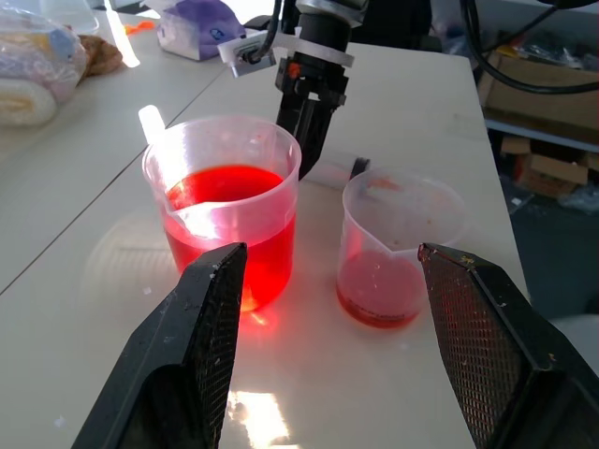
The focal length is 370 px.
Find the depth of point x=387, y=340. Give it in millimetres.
253 mm

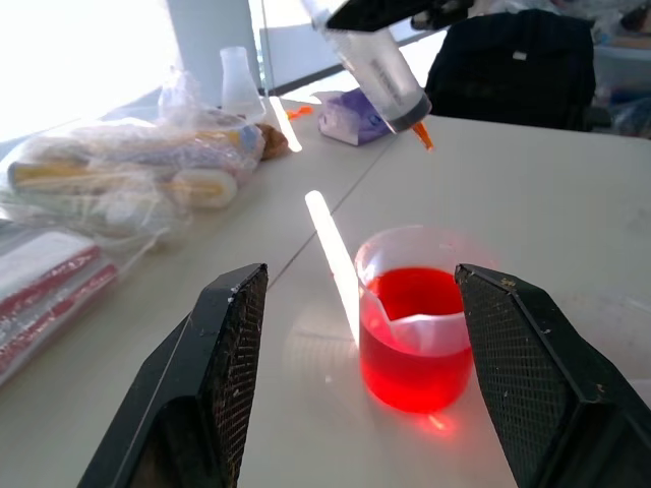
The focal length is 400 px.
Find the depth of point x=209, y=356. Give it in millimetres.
62 mm

